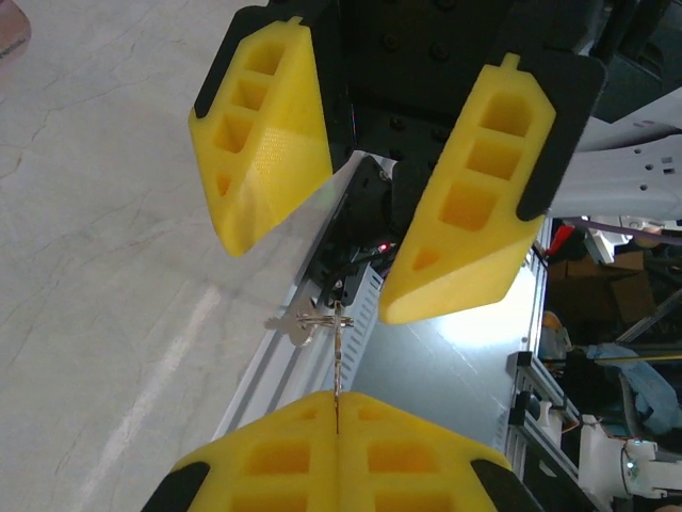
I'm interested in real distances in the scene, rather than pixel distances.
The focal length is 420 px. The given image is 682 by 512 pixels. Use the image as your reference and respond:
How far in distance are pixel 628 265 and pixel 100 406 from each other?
306.9 centimetres

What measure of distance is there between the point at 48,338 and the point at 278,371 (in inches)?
7.68

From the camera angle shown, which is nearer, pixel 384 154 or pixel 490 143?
pixel 490 143

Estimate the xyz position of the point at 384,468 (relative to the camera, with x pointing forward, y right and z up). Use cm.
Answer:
(7.0, 0.8, -3.5)

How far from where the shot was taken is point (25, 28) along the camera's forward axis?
22.5 centimetres

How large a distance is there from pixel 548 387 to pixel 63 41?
34.04 inches

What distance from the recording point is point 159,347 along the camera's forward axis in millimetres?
331

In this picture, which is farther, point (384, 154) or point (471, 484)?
point (384, 154)

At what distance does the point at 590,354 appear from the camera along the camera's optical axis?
1810 millimetres

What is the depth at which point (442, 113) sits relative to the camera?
0.14 m

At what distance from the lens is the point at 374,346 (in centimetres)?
50.7

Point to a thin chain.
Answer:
(338, 368)

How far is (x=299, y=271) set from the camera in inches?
17.49

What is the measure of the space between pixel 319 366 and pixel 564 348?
2700mm

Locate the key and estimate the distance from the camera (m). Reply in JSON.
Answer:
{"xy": [293, 323], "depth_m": 0.425}

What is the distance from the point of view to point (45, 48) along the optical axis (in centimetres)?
30.7

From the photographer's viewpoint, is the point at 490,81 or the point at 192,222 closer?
the point at 490,81

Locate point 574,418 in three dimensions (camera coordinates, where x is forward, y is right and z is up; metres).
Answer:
(0.833, 0.483, -0.324)

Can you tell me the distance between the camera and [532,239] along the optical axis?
87mm
